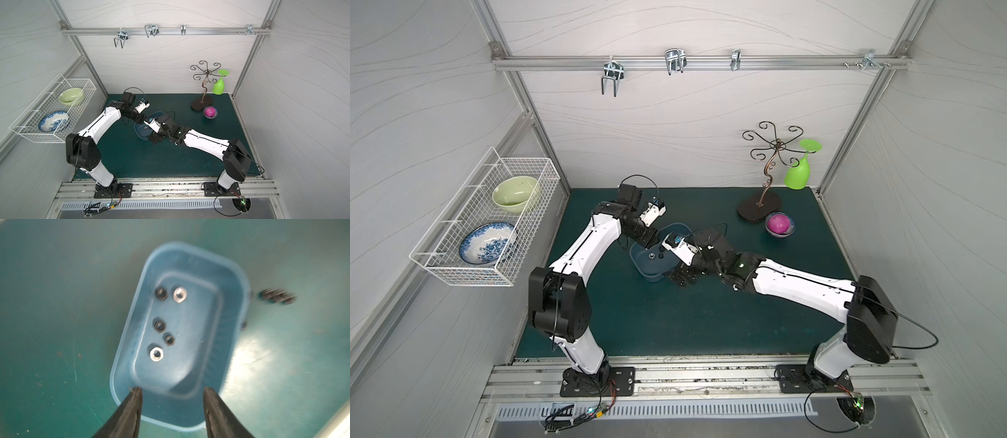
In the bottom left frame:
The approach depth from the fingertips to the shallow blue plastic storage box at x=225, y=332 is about 4.6 inches.
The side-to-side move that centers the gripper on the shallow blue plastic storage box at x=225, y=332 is 3.5 inches to the right.
